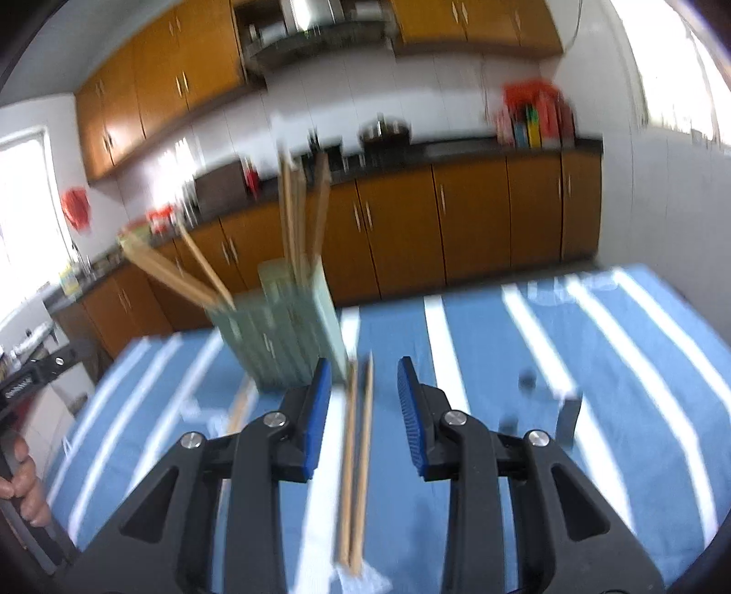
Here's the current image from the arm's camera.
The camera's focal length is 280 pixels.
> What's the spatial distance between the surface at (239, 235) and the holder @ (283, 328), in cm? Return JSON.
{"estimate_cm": 131.7}
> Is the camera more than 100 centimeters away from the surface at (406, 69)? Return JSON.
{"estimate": true}
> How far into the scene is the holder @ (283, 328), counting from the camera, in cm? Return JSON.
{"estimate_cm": 28.2}
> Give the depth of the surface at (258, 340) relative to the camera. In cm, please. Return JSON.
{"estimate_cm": 29.2}
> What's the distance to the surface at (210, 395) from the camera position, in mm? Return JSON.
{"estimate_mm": 357}
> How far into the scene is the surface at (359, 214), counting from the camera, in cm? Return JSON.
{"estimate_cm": 136.5}
